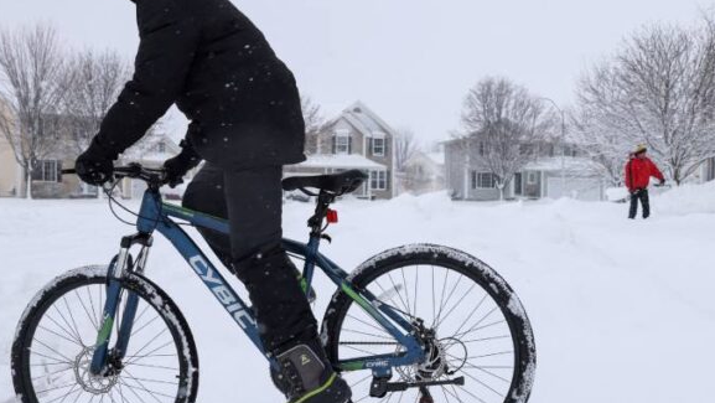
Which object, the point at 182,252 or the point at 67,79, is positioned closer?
the point at 182,252

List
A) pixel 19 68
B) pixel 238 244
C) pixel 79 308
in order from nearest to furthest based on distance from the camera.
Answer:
1. pixel 238 244
2. pixel 79 308
3. pixel 19 68

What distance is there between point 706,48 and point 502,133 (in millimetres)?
28614

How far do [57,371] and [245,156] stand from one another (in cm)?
132

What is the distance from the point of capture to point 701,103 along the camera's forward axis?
92.2 feet

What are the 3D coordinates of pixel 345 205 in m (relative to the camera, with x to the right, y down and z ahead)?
(-0.42, 0.13, 25.13)

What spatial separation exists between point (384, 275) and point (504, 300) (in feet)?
1.62

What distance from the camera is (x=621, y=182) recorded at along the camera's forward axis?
33.4 m

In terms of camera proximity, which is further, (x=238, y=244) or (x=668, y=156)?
(x=668, y=156)

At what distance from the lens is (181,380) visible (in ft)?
9.75

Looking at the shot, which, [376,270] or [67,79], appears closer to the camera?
[376,270]

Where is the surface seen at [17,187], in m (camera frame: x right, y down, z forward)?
(-20.54, -0.85, 43.79)

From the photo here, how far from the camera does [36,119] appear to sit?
34916 mm

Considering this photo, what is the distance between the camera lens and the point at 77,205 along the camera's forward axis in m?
25.2

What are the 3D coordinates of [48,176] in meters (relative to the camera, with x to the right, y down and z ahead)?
(-18.98, -1.55, 44.44)

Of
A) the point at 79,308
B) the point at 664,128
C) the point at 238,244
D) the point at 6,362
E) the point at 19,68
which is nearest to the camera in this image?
the point at 238,244

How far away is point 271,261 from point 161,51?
2.91ft

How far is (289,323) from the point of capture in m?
2.75

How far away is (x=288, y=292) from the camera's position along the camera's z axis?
2760 millimetres

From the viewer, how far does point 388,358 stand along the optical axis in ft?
9.44

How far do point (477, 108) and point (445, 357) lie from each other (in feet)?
186

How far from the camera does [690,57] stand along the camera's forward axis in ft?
94.2

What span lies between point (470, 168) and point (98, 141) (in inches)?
2276
